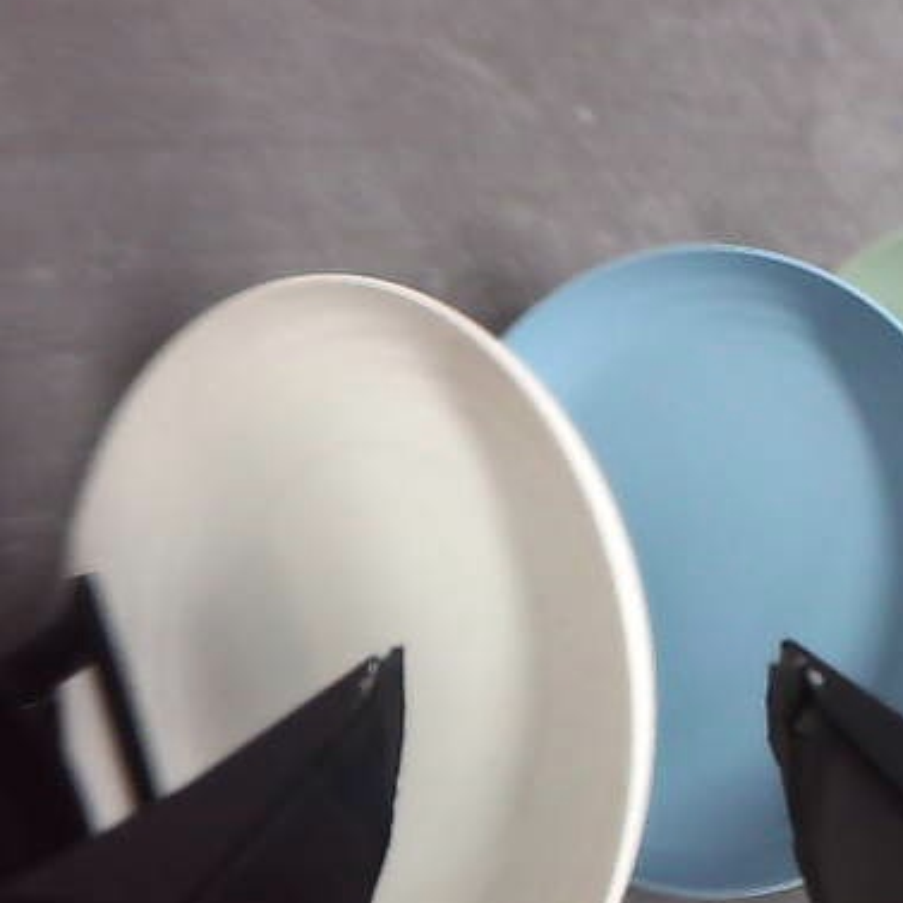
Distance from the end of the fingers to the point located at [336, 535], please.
18 centimeters in a straight line.
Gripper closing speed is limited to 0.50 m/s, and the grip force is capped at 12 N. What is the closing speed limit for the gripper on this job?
The gripper's closing speed is limited to 0.50 m/s.
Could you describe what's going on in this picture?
Several round, shallow dishes in different colours rest on a dull grey surface, partly overlapping one another. Dark gripper jaws reach in from the bottom of the view, in front of the dishes. The picture is a little blurry.
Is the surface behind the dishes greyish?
Yes, the surface is a dull grey.
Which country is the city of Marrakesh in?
Morocco
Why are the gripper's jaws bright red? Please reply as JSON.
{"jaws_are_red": false, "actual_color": "black"}
